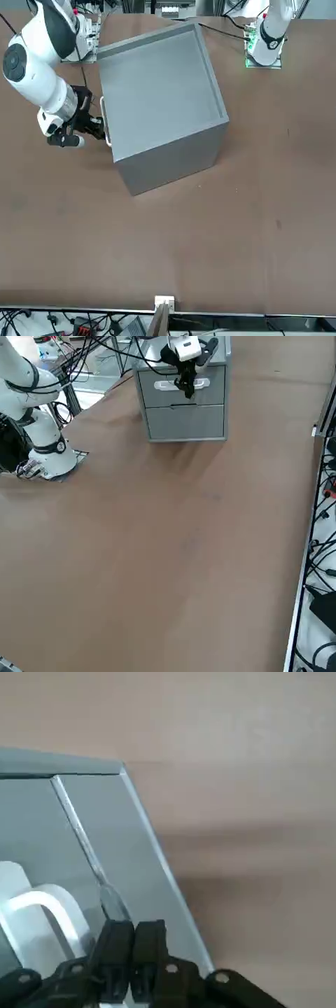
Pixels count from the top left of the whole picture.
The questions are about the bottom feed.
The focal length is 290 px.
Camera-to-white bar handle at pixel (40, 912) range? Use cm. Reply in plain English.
Depth: 16 cm.
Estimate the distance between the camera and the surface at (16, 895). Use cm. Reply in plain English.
Estimated at 15 cm.
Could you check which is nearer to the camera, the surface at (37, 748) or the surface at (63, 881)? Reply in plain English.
The surface at (63, 881), by the look of it.
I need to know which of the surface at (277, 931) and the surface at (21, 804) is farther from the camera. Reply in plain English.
I think the surface at (277, 931).
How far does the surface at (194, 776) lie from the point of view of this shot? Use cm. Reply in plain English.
Its depth is about 37 cm.
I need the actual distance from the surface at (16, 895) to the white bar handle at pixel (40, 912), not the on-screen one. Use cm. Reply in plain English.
Around 2 cm, point to point.
